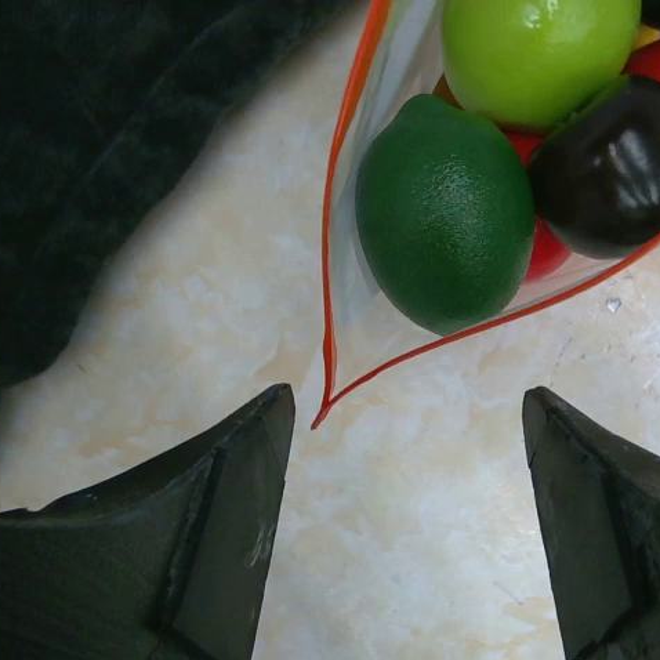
The width across the dark green fruit @ (x=443, y=214) works out to 7.1 cm.
The distance between the lens and the dark green fruit @ (x=443, y=214) is 17.7 cm.
The scene depth at the dark brown fruit @ (x=617, y=166) is 17.7 cm.
